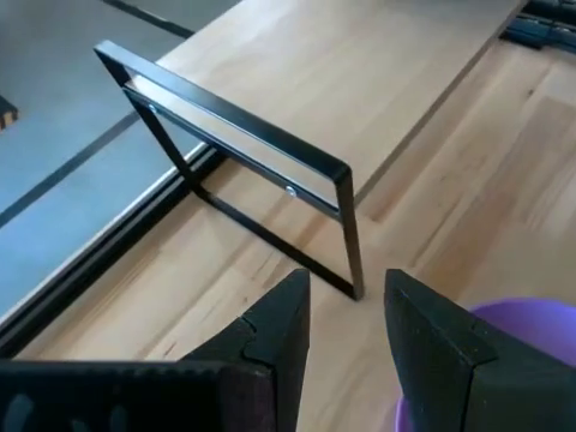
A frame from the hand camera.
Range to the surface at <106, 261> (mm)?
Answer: 380 mm
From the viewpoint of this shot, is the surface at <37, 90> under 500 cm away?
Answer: Yes
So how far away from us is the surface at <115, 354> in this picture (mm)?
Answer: 335 mm
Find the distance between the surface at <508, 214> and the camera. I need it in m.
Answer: 0.343 m
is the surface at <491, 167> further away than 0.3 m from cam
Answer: Yes
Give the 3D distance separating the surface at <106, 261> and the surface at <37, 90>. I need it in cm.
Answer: 226.2 cm
